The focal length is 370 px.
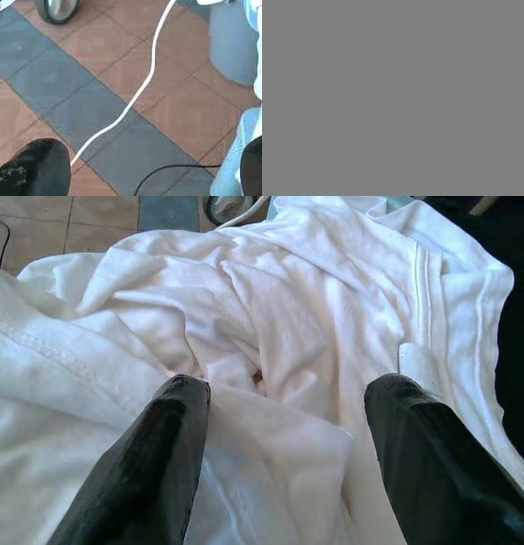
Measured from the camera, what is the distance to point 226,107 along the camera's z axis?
0.967m

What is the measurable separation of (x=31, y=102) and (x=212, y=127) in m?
0.492

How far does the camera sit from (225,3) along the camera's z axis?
812mm

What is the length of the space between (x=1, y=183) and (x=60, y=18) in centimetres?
111.7

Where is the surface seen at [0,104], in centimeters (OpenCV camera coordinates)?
(-36.3, 2.0, 103.0)

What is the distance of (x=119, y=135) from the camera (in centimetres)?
94.3

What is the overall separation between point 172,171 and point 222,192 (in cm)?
13.8

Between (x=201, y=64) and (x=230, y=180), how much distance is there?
0.404m

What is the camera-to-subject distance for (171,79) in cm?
102.9

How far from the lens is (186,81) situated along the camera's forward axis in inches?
40.31

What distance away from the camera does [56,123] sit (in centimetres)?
98.4

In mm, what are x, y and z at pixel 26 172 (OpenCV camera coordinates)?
(-21, 15, 73)

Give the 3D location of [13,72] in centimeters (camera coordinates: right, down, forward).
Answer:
(-34.3, -7.2, 109.0)

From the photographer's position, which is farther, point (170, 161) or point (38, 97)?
point (38, 97)

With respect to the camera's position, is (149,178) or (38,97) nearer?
(149,178)

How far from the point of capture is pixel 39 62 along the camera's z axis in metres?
1.102

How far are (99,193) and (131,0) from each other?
64.3 centimetres

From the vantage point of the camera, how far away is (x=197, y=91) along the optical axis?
3.282 feet

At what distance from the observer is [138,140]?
0.932m

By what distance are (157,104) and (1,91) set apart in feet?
1.460
